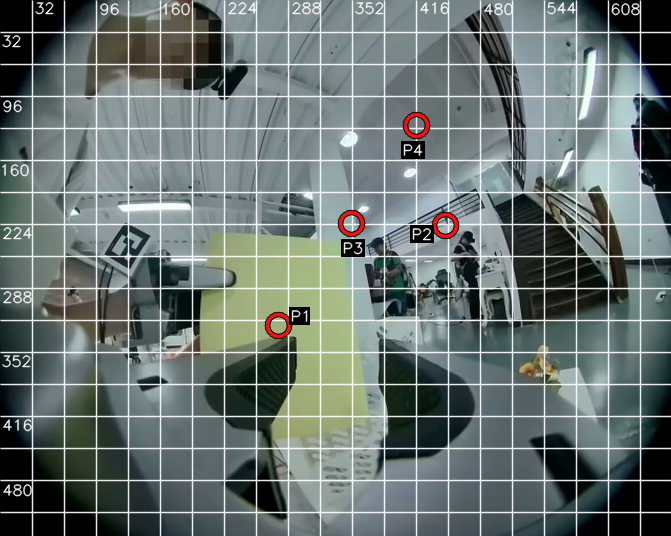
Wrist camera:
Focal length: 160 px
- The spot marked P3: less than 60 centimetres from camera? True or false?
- false
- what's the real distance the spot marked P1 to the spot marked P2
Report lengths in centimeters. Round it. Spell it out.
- six hundred ninety-two centimetres
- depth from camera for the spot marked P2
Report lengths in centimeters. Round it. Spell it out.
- five hundred forty-four centimetres
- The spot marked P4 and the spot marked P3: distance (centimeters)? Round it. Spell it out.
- five hundred fifty-one centimetres
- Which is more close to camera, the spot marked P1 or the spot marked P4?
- the spot marked P1
